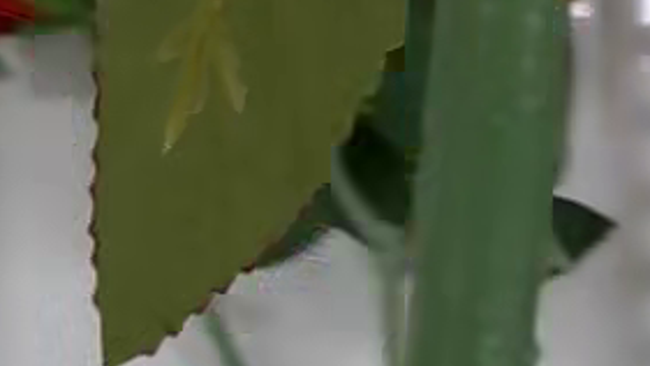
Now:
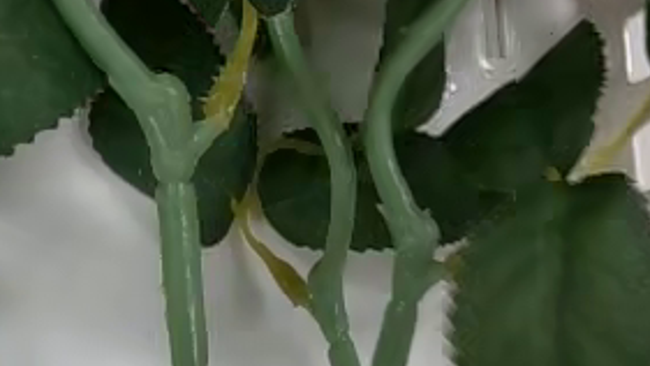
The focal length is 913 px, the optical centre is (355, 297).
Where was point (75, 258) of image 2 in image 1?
[325, 280]
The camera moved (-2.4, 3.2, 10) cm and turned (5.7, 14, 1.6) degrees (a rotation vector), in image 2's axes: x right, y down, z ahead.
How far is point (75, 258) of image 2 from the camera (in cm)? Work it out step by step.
Match in image 1: (325, 280)
Lens distortion: small
Without the rotation = (325, 280) rotated by (-5.7, -14, -1.6) degrees = (95, 377)
Disparity in y = 377 - 258 = 119 px
Pixels from centre = 377 - 297 = 80 px
Depth = (focal length * move down - pixels from centre * move ahead) / disparity = (913 * 3.2 - 80 * 10) / 119 = (2921.6 - 800) / 119 = 2121.6 / 119 = 17.8 cm
